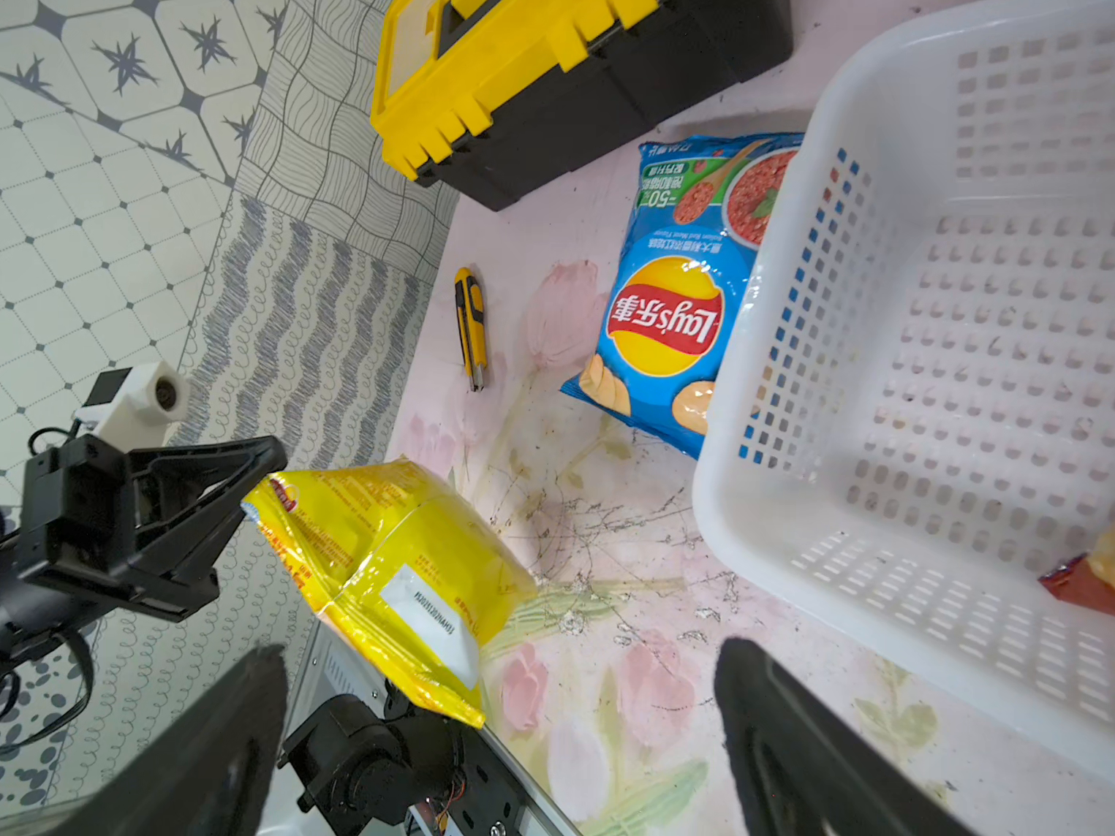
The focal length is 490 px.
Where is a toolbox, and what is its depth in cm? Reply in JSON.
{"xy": [538, 59], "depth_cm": 37.3}
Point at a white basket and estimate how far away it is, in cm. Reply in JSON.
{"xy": [958, 400], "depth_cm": 27.6}
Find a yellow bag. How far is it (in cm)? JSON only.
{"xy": [392, 555], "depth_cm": 27.6}
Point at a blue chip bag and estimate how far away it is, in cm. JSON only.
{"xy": [709, 181], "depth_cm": 33.0}
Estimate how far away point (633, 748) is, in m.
0.361
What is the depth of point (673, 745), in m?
0.343
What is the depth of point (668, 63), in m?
0.383
